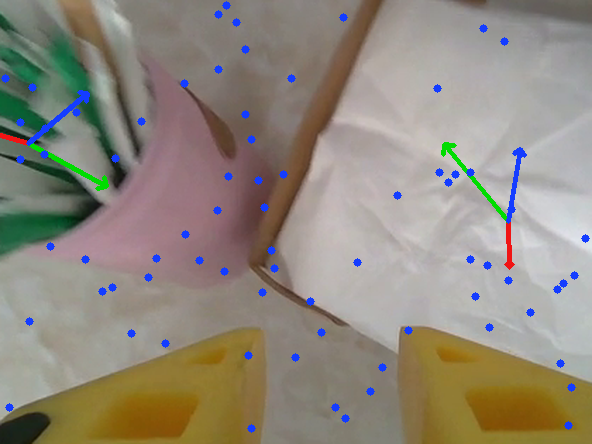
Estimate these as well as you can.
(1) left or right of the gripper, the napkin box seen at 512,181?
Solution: Right
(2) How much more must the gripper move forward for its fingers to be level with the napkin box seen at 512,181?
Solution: About 0.188 m
